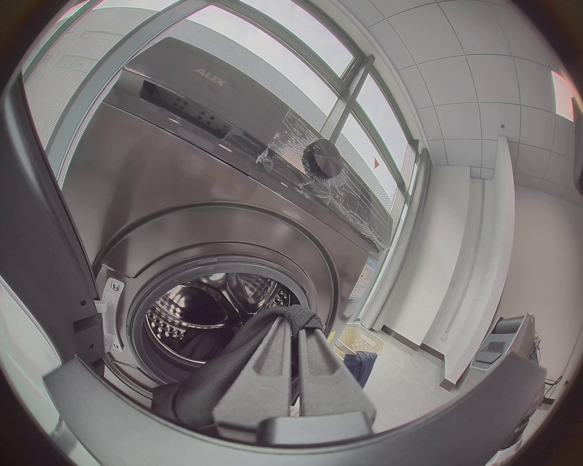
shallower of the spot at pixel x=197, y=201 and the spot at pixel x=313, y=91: The spot at pixel x=197, y=201
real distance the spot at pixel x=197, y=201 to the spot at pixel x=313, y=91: 54.4 inches
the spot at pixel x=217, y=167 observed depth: 6.1 inches
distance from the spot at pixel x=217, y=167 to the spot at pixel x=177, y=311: 20.3 inches
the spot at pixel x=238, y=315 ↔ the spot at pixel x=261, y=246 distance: 18.3 inches
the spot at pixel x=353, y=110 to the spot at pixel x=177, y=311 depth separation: 28.3 inches
